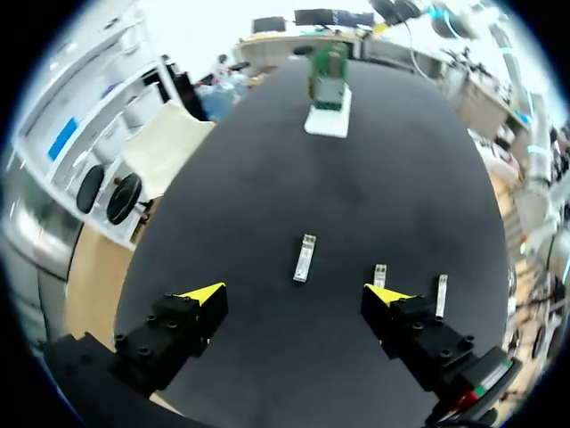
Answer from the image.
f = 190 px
The camera sees the white holder at column 329, row 119 at a depth of 341 mm.
In this image, the spot at column 365, row 95 is behind the spot at column 416, row 276 by roughly 215 mm.
From the white holder at column 329, row 119 to the spot at column 416, row 276 it is 323 mm.
In this image, the depth of the spot at column 242, row 75 is roughly 1583 mm.
Looking through the camera, the spot at column 354, row 249 is about 217 mm away.
The camera sees the spot at column 172, row 120 at a depth of 898 mm.
